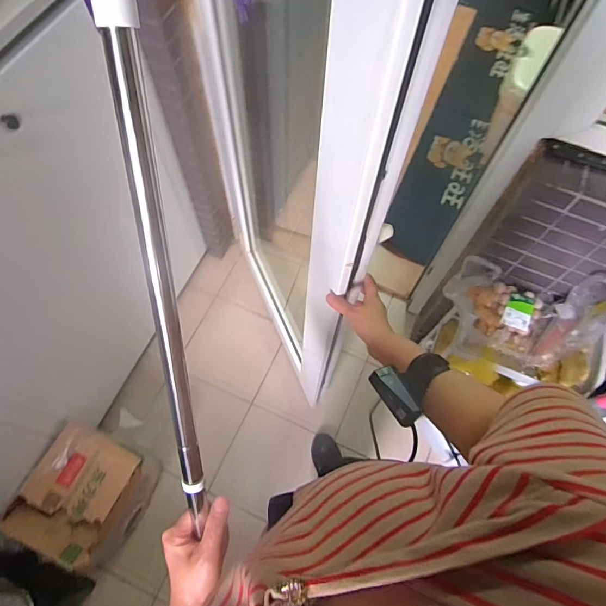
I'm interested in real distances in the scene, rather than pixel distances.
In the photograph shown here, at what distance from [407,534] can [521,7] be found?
265.8cm

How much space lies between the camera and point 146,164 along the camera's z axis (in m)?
0.279

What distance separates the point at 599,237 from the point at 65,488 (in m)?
1.303

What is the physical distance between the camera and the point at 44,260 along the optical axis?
97.3 centimetres

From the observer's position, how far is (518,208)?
2.808 feet

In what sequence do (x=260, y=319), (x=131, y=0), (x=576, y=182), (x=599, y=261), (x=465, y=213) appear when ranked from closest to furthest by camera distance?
(x=131, y=0) → (x=576, y=182) → (x=599, y=261) → (x=465, y=213) → (x=260, y=319)

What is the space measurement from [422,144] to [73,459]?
168.9cm

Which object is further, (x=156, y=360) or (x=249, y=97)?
(x=156, y=360)

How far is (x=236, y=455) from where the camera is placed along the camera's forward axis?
1.325 meters

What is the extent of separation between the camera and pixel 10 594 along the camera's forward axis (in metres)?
0.999

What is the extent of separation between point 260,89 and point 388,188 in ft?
2.404

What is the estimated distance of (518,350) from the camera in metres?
0.970

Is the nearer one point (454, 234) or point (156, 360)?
point (454, 234)

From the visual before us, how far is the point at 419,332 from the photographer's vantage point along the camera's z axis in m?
1.428

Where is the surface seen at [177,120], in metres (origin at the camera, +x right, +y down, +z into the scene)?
(-0.302, -0.440, 1.049)

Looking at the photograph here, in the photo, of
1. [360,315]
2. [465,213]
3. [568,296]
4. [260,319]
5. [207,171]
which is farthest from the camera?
[260,319]

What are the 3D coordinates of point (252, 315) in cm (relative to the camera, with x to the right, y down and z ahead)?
(-17.7, 4.3, 151.9)

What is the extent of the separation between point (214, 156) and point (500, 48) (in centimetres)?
153.3

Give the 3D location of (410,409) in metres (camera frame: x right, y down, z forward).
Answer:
(0.120, 0.119, 0.486)

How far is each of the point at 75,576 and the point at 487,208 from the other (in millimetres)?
1353

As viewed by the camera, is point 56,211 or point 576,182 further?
point 56,211

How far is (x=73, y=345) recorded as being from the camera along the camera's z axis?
3.710 feet

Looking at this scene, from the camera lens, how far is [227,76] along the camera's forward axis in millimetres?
905
